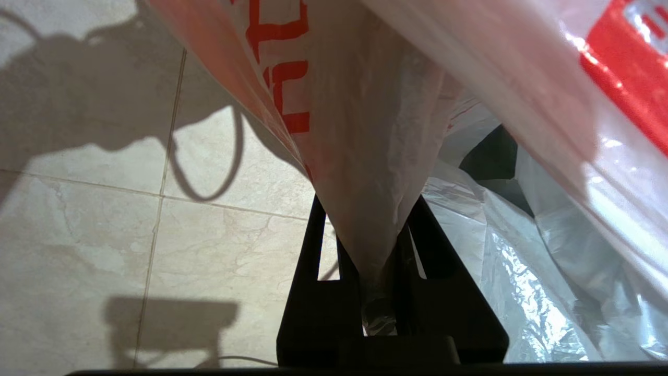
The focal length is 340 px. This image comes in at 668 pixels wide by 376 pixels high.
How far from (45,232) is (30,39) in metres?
0.182

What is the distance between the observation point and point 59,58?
27.6 centimetres

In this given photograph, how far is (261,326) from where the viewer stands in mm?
468

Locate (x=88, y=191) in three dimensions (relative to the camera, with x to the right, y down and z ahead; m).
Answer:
(-0.238, 0.001, 0.329)

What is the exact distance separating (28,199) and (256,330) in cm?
29.8

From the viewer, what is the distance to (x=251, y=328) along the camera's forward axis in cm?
46.4

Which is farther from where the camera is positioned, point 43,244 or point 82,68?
point 43,244

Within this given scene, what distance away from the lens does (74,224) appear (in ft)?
1.116

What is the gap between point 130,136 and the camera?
31.6cm

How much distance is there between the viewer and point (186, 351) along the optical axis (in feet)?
1.492

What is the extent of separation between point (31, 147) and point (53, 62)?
0.081m

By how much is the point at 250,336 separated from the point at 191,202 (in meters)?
0.223

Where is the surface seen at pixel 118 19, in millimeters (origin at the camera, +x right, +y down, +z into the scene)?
(-174, -139, 274)

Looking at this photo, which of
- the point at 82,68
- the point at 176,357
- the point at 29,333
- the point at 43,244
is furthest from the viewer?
the point at 176,357

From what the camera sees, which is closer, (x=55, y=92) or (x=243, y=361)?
(x=55, y=92)

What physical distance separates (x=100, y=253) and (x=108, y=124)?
146 millimetres

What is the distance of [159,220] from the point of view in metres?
0.361

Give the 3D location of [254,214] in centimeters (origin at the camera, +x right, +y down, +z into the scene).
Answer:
(-9.0, 2.7, 38.5)

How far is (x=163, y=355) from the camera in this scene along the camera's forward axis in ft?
1.471

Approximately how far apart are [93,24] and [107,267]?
24.5cm

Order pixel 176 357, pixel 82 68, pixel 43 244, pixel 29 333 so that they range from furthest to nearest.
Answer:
pixel 176 357, pixel 29 333, pixel 43 244, pixel 82 68

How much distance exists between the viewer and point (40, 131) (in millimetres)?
296

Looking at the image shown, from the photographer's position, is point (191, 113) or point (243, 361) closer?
point (191, 113)
